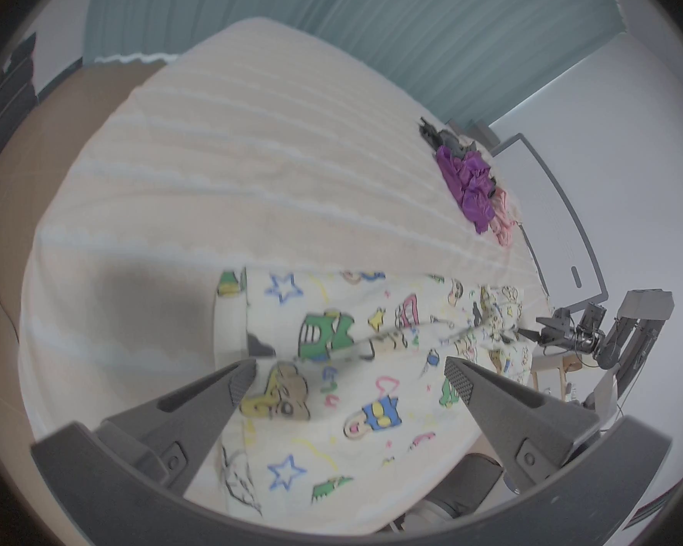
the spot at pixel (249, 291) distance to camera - 13.2 centimetres
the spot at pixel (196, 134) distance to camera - 16.2 centimetres
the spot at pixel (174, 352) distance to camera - 10.6 centimetres
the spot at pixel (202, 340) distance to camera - 11.9 centimetres
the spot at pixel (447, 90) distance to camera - 105.3 centimetres
